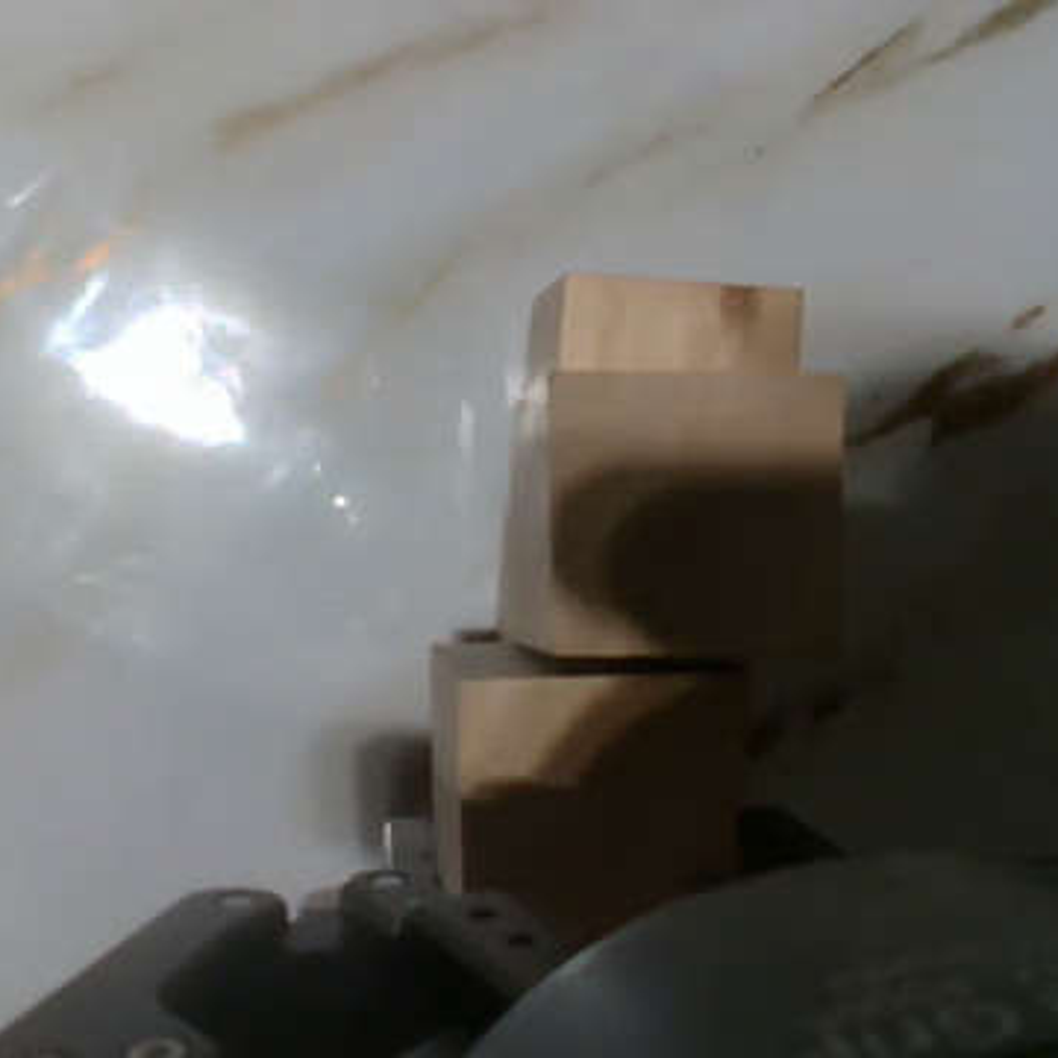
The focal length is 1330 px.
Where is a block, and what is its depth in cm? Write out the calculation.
Position in the image: (674, 495)
Opposite edges: (670, 374), (670, 656)
Apparent size = 656 - 374 = 282 px
Physical size ≈ 4.7 cm
Distance from the camera = focal length × physical size / apparent size = 1330 × 4.7 / 282 = 22.2 cm
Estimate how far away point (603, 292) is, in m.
0.266
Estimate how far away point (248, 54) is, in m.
0.311
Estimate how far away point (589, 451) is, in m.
0.218
